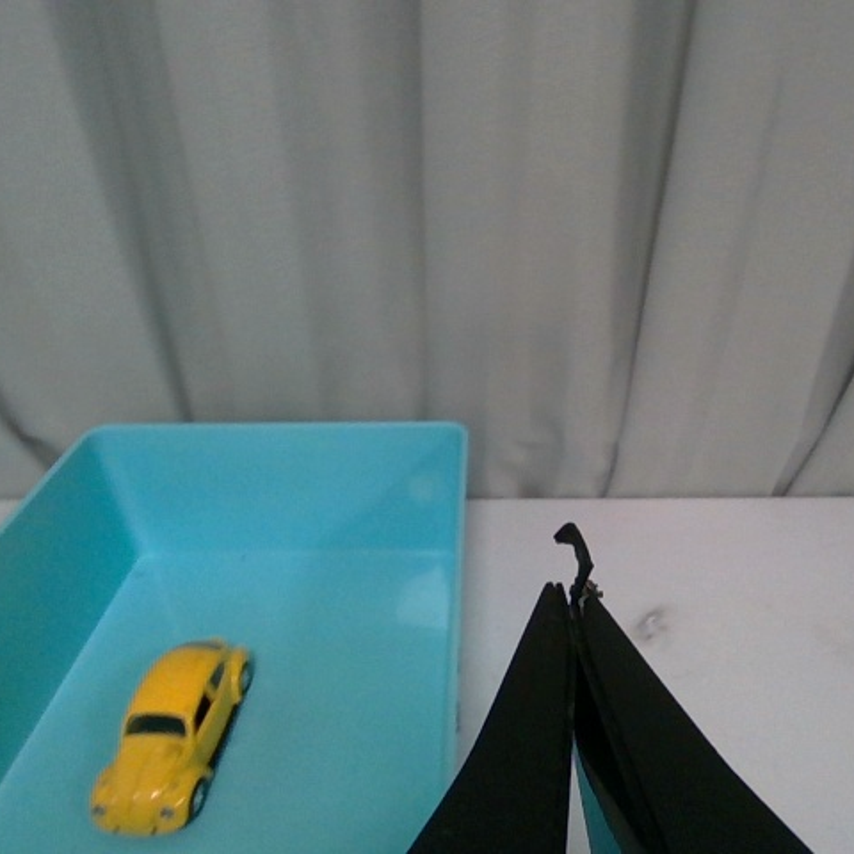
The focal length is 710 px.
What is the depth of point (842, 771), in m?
0.374
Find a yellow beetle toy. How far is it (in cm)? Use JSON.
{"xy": [171, 739], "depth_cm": 32.9}
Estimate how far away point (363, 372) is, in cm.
47.2
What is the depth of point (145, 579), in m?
0.477
